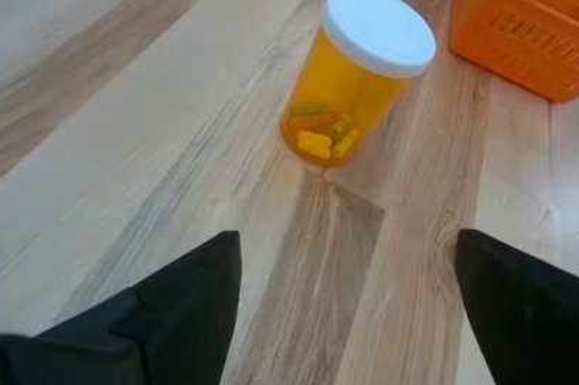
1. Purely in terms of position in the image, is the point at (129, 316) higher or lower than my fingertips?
Lower.
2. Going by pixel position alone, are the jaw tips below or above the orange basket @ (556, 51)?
Below.
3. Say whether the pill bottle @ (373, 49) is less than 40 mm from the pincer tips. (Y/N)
N.
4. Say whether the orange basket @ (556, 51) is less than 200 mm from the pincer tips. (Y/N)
N.
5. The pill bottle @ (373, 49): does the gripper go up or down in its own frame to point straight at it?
Up.
